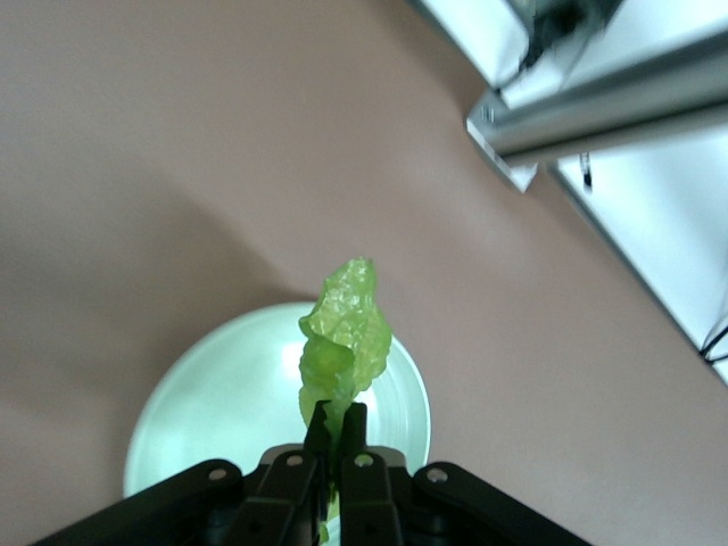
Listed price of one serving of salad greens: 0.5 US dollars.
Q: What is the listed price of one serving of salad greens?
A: 0.5 US dollars
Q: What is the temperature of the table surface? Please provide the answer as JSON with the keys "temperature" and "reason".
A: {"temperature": null, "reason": "The temperature of the surface cannot be determined from a photo."}
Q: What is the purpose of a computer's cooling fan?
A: A cooling fan moves air through the computer to carry heat away from its components.
Q: Depth check: which is nearer the camera, the lettuce located at x=346, y=332 or point x=327, y=183?
A: The lettuce located at x=346, y=332.
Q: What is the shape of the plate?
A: Round
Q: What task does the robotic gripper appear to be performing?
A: The gripper appears to be picking up or placing a piece of lettuce at a plate.
